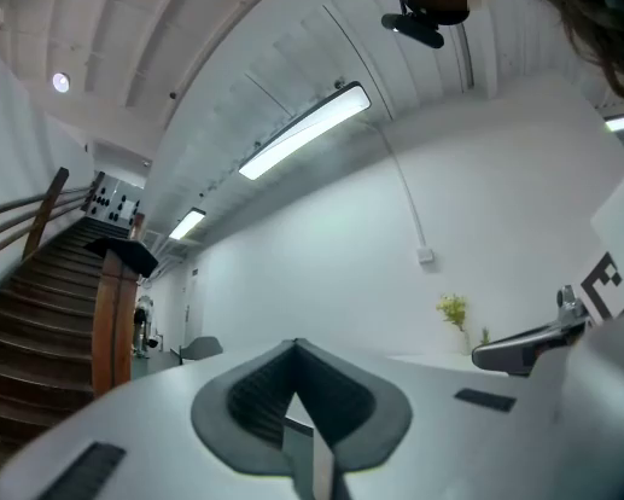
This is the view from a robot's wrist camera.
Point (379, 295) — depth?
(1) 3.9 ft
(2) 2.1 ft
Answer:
(1)
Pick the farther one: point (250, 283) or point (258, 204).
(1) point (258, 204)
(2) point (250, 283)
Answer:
(1)
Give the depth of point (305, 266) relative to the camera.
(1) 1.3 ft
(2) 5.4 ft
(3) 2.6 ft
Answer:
(2)
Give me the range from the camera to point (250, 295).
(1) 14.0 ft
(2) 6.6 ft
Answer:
(2)
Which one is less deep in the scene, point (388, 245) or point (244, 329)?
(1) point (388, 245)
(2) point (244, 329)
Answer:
(1)
